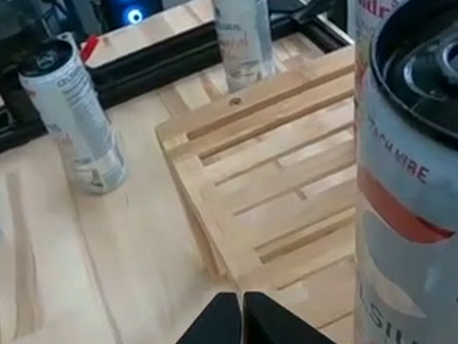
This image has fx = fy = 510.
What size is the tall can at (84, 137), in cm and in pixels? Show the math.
Real size: about 15.8 cm
Edge pixels: (39, 47), (111, 191)
Apparent size = sqrt((111 - 39)^2 + (191 - 47)^2) = 161 px
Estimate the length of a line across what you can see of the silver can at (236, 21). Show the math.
Real size: about 5.5 cm
Edge pixels: (215, 24), (268, 17)
Apparent size = sqrt((268 - 215)^2 + (24 - 17)^2) = 53 px
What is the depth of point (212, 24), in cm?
68.8
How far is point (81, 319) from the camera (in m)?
0.45
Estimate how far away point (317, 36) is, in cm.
63.8
